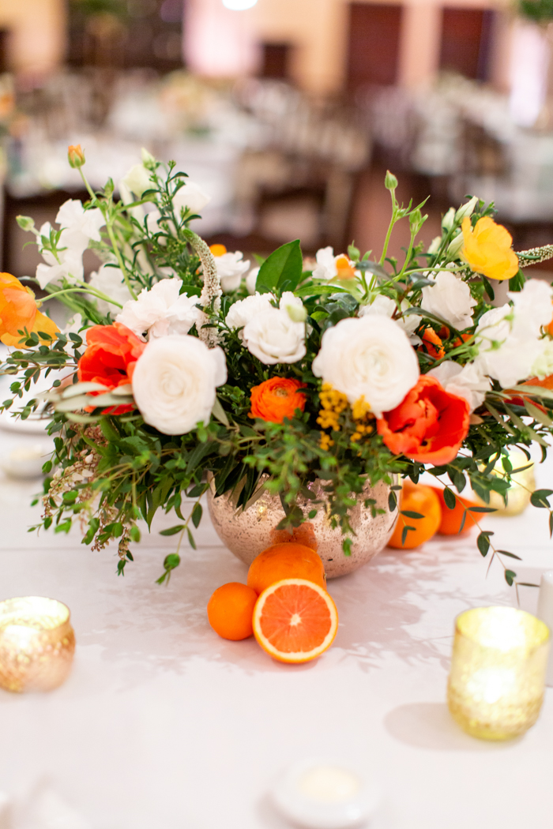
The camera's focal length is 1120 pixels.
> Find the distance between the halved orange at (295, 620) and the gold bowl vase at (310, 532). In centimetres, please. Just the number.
11.0
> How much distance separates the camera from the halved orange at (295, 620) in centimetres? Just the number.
98.6
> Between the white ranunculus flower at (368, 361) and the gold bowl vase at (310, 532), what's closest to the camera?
white ranunculus flower
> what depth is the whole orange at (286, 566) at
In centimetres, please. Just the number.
101.7
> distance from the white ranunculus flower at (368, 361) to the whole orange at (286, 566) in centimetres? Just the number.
22.7
